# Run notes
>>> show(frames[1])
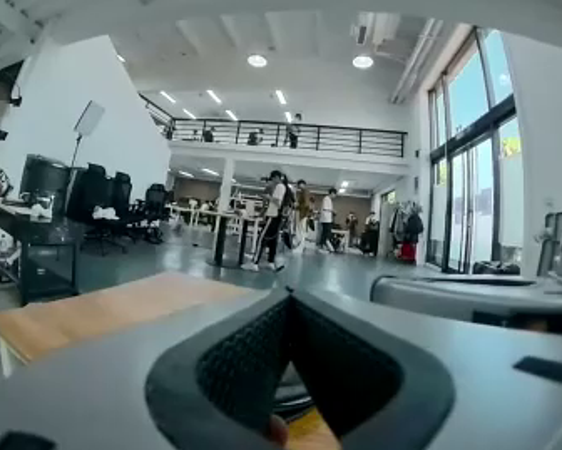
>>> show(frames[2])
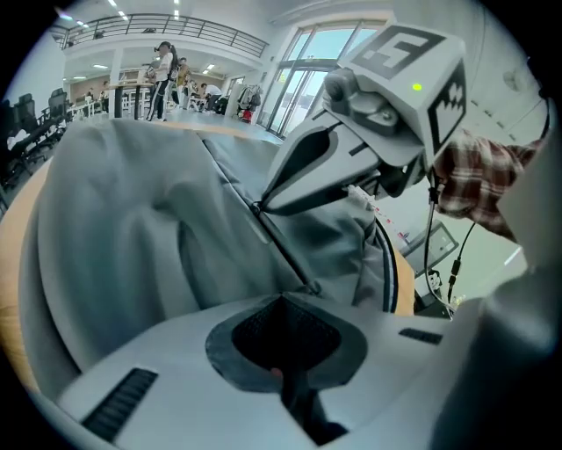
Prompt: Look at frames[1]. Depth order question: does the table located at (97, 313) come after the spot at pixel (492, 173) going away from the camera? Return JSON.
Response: {"value": false}

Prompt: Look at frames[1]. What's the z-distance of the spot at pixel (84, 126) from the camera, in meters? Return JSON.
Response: {"value_m": 2.41}

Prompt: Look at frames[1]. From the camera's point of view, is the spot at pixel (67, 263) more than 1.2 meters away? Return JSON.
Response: {"value": true}

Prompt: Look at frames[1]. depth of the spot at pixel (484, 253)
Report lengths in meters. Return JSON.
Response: {"value_m": 3.49}

